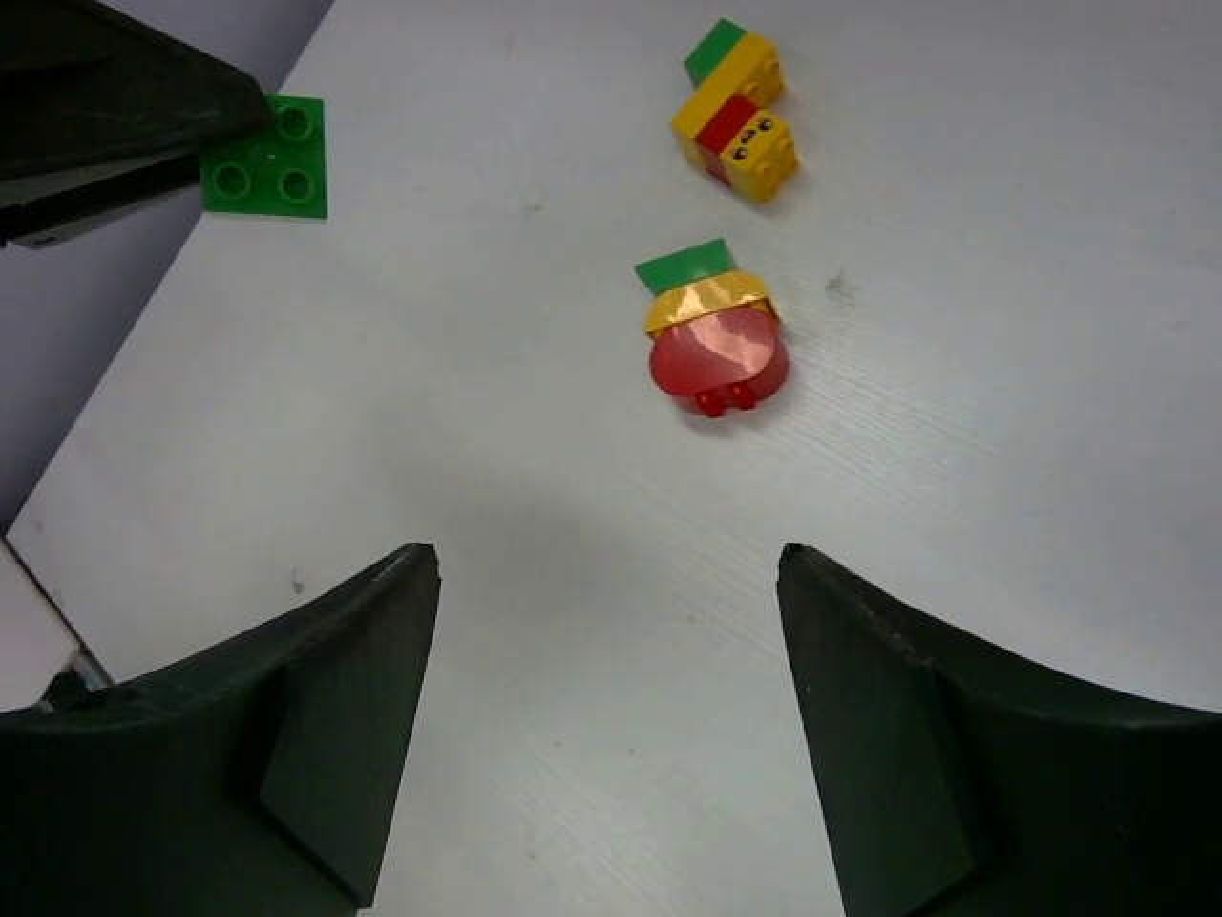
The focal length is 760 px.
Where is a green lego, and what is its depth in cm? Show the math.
Pixel: (270, 172)
Edge pixels: (201, 156), (323, 156)
Apparent size = 323 - 201 = 122 px
True size ≈ 3.0 cm
Depth = focal length · true size / apparent size = 760 · 3.0 / 122 = 18.7 cm
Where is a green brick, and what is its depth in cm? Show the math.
Pixel: (711, 258)
Edge pixels: (643, 281), (730, 252)
Apparent size = √((730 - 643)² + (281 - 252)²) = 92 px
True size ≈ 4.5 cm
Depth = focal length · true size / apparent size = 760 · 4.5 / 92 = 37.2 cm
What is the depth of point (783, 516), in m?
0.354
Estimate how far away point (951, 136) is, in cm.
36.6
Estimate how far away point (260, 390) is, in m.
0.512
